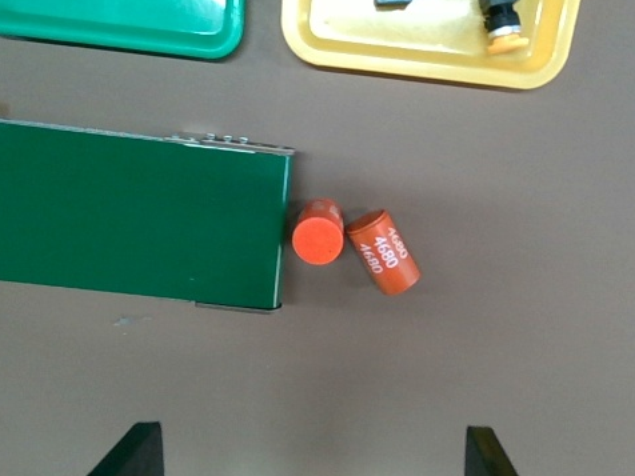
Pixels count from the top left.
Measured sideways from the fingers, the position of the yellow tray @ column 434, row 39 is 9.2 cm right.
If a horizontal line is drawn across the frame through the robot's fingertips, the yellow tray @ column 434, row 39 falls above it.
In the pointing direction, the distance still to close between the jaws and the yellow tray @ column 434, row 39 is 35.7 cm.
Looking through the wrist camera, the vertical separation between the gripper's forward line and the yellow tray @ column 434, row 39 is 22.4 cm up.
